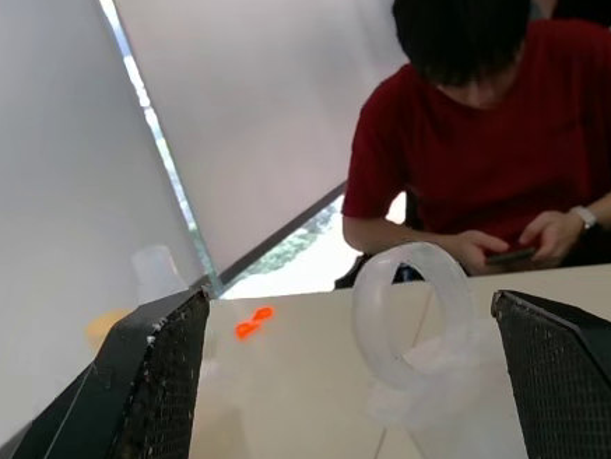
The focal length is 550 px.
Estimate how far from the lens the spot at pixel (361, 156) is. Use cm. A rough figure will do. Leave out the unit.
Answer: 112
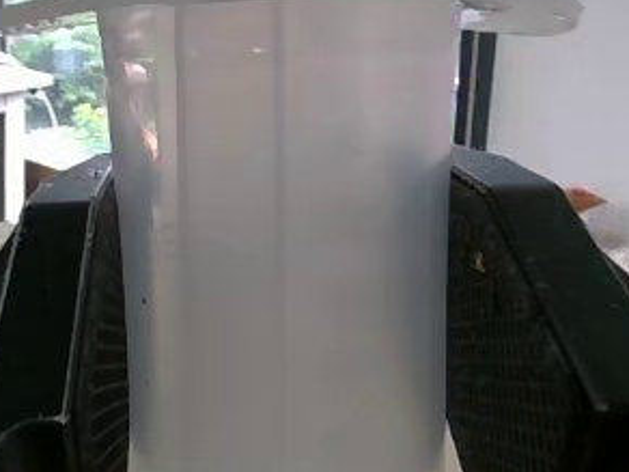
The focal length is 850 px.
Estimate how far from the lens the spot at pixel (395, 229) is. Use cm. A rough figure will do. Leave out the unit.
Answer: 8
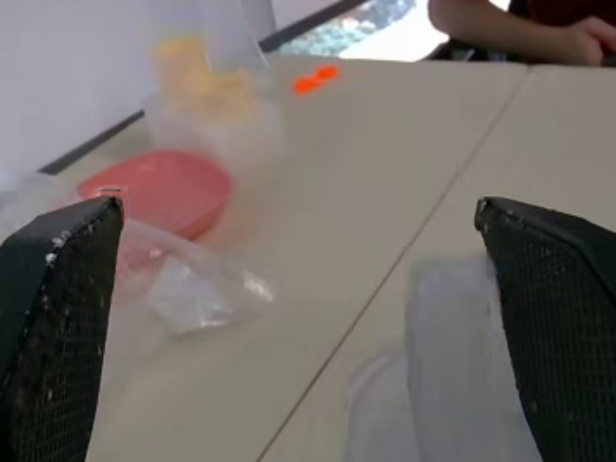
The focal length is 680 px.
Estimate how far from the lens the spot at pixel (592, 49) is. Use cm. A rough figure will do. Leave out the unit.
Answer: 99
